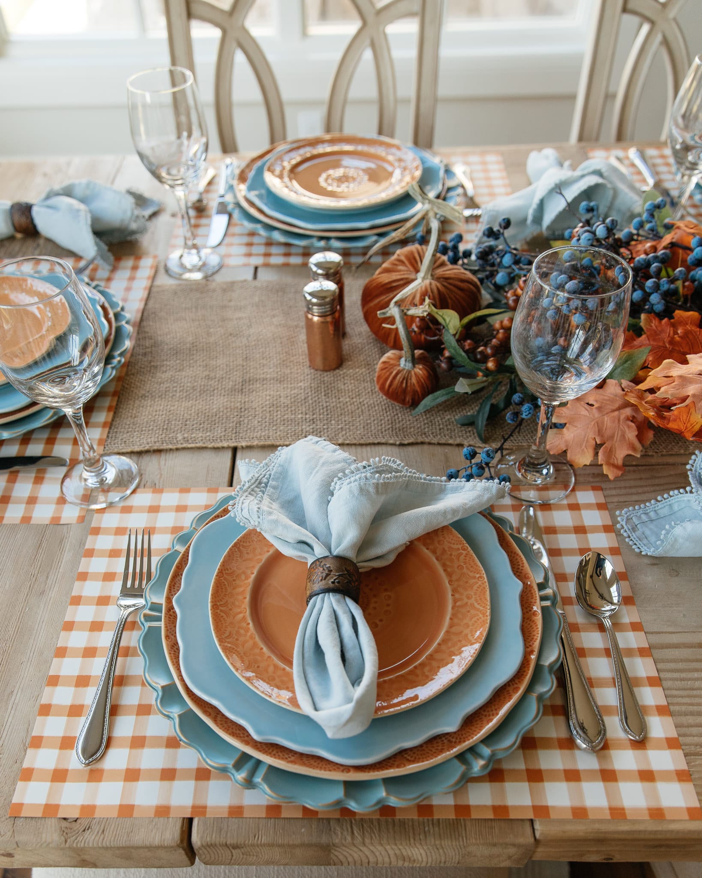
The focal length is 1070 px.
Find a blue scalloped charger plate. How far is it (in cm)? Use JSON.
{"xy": [325, 787], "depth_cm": 77.5}
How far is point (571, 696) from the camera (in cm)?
84.1
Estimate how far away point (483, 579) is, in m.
0.871
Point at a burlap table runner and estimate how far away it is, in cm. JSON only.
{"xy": [268, 377], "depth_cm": 117.0}
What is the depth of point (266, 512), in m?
0.874
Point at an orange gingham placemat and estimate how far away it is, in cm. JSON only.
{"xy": [299, 255], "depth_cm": 136.7}
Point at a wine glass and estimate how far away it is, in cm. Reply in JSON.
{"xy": [564, 350], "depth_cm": 91.3}
